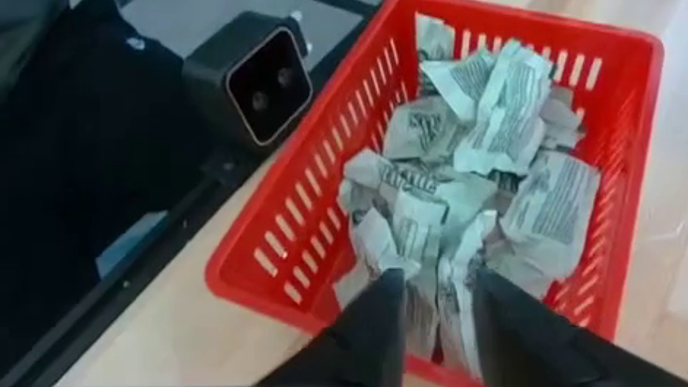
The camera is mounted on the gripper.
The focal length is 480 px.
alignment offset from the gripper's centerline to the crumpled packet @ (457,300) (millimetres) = 6 right, then 21 down
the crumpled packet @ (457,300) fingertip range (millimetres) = 41
